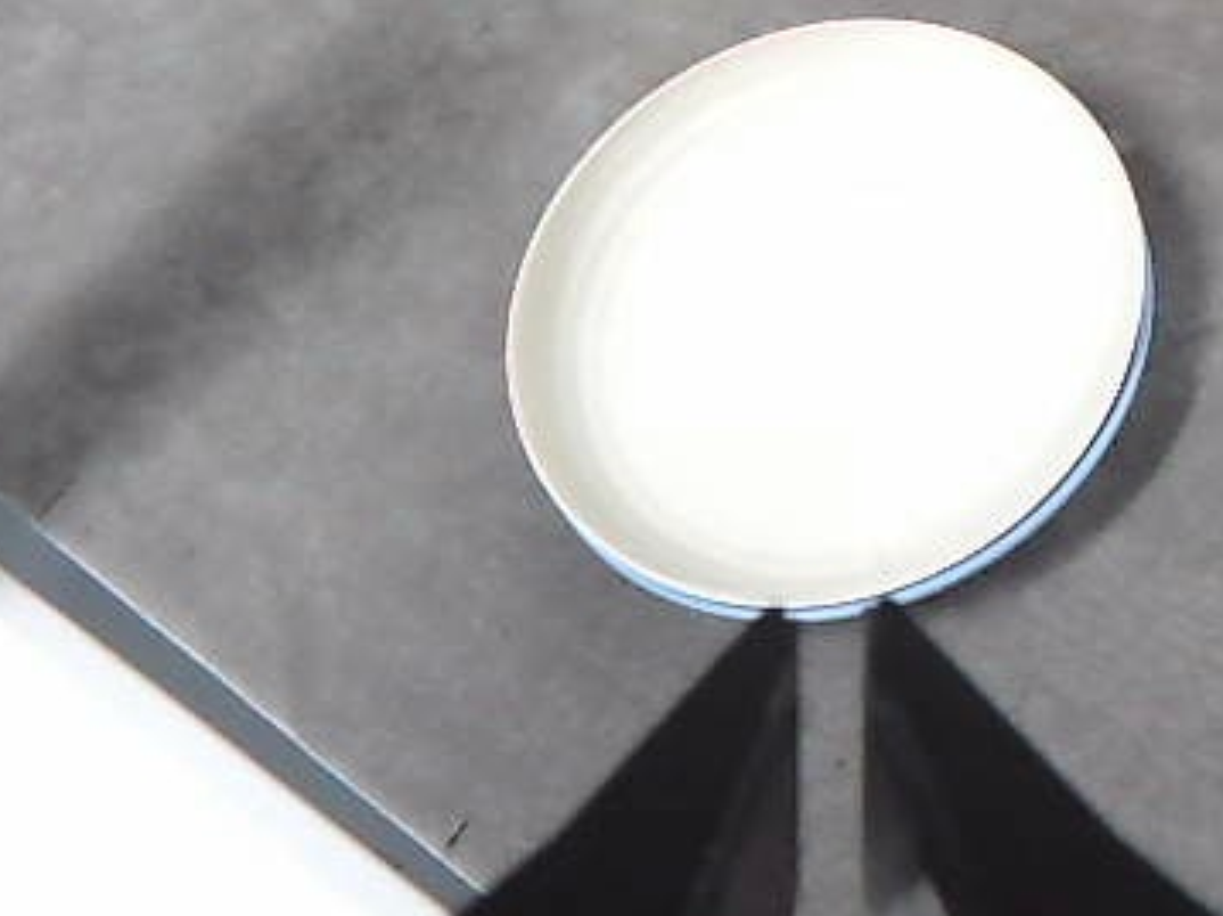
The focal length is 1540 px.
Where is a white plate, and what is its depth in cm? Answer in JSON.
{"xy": [831, 316], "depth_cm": 48.8}
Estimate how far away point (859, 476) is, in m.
0.453
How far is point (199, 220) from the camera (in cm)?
61.3
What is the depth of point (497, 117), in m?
0.598
